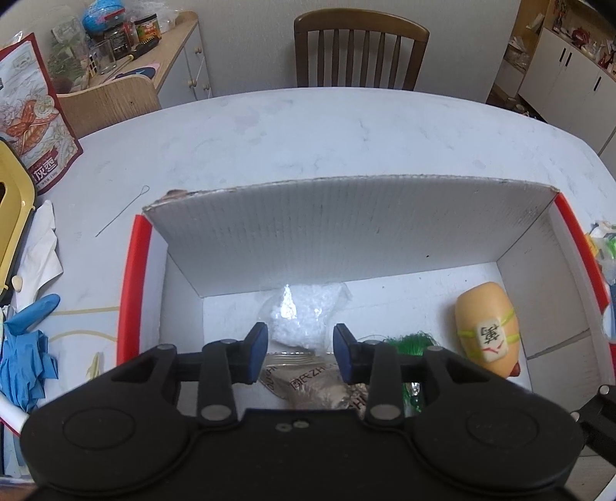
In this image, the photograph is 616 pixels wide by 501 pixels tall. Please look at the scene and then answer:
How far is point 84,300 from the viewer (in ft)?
0.56

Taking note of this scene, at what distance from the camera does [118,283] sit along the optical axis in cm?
18.4

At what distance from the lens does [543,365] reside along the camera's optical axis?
0.16 metres

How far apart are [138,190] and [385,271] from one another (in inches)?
9.29

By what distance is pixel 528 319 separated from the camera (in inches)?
7.18

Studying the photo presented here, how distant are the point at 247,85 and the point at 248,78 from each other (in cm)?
2.9

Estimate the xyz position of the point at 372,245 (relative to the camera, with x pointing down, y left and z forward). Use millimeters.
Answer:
(-9, -36, 175)

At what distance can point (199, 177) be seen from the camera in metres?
0.25

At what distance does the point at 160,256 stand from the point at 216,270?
47 millimetres

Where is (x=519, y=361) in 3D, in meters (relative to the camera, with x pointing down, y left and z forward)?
(0.086, -0.176, 0.186)

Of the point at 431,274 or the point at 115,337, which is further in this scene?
the point at 431,274

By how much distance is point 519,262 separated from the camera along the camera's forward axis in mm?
195

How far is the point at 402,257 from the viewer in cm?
19.5

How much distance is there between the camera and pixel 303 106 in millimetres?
335

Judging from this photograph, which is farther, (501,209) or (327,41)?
(327,41)

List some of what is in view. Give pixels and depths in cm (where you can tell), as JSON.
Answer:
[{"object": "red snack bag", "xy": [35, 112]}, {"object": "chair", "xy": [360, 50], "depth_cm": 69.5}, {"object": "thin wire", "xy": [123, 210]}, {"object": "silver foil snack packet", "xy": [308, 385]}, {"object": "tissue", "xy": [39, 251]}, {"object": "mahjong tile", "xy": [487, 330], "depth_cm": 15.4}]

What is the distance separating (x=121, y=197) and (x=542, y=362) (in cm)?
39.9

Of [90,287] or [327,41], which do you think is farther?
[327,41]
